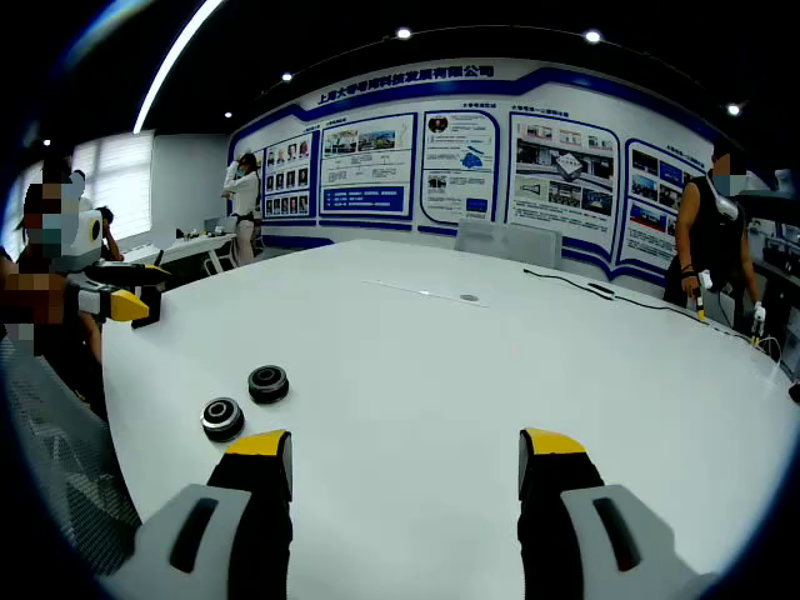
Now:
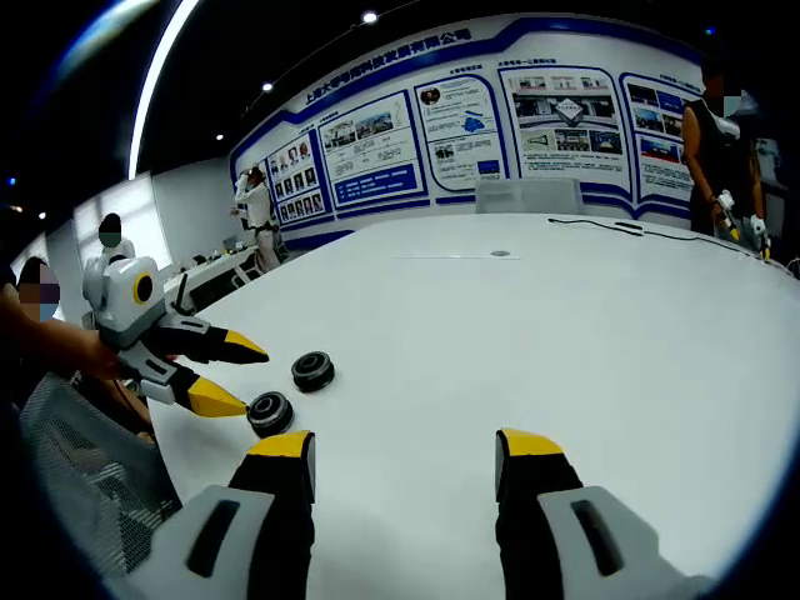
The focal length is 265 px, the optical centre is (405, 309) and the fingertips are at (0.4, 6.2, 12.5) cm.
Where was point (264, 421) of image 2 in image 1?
[216, 426]
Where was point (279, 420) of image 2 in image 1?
[230, 427]
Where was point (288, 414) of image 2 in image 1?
[239, 422]
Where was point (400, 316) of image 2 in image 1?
[362, 345]
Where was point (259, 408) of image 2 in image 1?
[212, 411]
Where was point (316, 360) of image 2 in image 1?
[273, 375]
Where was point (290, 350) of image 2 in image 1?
[249, 357]
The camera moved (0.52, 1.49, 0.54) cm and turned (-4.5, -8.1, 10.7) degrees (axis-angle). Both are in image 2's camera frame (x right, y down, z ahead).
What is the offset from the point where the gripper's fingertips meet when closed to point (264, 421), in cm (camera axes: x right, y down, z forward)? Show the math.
Same point in image 1: (216, 426)
Lens distortion: too large to triangulate
Depth ≈ 18.1 cm
Right of the camera ≈ -11.5 cm
Down from the camera ≈ 9.2 cm
Offset = (right, down, depth) - fingertips = (-11.5, 9.2, 18.1) - (0.4, 6.2, 12.5) = (-11.9, 3.0, 5.6) cm
Would closing now pinch that exact spot? no
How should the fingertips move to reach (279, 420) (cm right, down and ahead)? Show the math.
Same point in image 1: (230, 427)
Lens distortion: too large to triangulate
Depth ≈ 18.7 cm
Right of the camera ≈ -10.4 cm
Down from the camera ≈ 9.1 cm
Offset = (right, down, depth) - fingertips = (-10.4, 9.1, 18.7) - (0.4, 6.2, 12.5) = (-10.8, 2.9, 6.2) cm
Would closing now pinch that exact spot? no
